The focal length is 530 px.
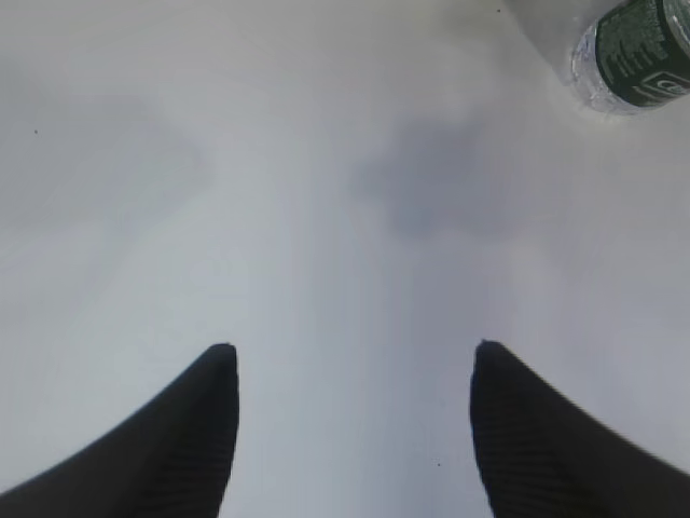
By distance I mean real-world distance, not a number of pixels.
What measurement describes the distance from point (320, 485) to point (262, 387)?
61mm

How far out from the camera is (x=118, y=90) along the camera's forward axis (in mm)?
280

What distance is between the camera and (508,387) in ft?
0.31

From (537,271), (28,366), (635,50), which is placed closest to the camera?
(635,50)

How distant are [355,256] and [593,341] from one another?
14.7 centimetres

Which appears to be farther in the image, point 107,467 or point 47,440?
point 47,440

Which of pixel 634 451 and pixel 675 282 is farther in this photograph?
pixel 675 282

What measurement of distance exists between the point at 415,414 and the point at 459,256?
9.2cm

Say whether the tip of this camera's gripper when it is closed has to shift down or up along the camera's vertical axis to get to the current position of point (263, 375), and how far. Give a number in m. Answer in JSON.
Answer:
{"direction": "down", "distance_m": 0.040}

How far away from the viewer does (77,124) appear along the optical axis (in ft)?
0.91

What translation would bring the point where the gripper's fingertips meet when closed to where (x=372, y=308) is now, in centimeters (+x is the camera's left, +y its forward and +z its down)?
(-1.3, 17.3, 0.5)

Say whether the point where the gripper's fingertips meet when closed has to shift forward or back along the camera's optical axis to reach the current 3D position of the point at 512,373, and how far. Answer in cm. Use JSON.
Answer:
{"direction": "back", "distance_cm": 2.0}

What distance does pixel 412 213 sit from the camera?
0.30 metres

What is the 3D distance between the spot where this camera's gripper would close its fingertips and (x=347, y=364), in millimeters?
175

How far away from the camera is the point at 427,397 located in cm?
29.6

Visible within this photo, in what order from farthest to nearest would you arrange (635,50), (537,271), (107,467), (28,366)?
(537,271) → (28,366) → (635,50) → (107,467)

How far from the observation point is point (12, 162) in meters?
0.27

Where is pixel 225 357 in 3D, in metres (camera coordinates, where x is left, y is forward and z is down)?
(0.025, 0.112, 0.024)

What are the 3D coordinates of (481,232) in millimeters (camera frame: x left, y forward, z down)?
(-77, 301, -5)

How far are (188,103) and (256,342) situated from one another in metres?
0.13

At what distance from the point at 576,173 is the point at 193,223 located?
0.22 metres

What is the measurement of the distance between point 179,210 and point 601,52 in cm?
23.5

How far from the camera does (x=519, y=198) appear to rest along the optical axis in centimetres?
30.4

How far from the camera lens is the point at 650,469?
71mm

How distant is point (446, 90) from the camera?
0.984ft

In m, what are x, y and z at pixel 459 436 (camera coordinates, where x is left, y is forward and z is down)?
(-0.064, 0.298, 0.109)

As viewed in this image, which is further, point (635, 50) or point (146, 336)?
point (146, 336)
